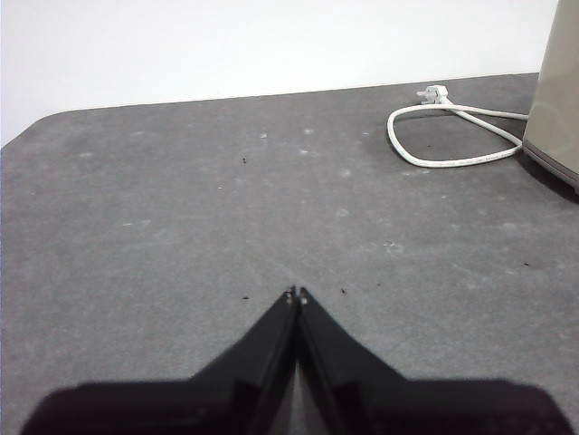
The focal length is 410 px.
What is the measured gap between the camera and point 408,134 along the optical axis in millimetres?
559

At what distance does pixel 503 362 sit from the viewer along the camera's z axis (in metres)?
0.25

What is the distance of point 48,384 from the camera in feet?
0.83

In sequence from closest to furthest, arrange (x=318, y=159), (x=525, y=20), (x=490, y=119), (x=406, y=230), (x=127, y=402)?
1. (x=127, y=402)
2. (x=406, y=230)
3. (x=318, y=159)
4. (x=490, y=119)
5. (x=525, y=20)

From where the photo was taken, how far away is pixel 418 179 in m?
0.45

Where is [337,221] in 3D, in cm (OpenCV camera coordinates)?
(4.0, 0.3, 38.8)

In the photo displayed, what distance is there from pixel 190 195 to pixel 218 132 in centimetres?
18.1

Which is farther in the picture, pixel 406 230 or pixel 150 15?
pixel 150 15

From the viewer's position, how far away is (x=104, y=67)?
688 mm

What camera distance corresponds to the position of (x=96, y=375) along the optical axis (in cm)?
25.8

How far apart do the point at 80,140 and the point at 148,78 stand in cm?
18.2

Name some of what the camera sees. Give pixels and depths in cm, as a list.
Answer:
- toaster (563, 100): 38.8 cm

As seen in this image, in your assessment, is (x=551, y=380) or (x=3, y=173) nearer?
(x=551, y=380)

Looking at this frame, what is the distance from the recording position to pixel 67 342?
0.923 ft

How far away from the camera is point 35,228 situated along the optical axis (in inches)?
15.86

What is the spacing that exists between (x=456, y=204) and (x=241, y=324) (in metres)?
0.24

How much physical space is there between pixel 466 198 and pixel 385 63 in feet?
1.43

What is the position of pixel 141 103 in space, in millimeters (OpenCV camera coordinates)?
(-274, -202, 731)
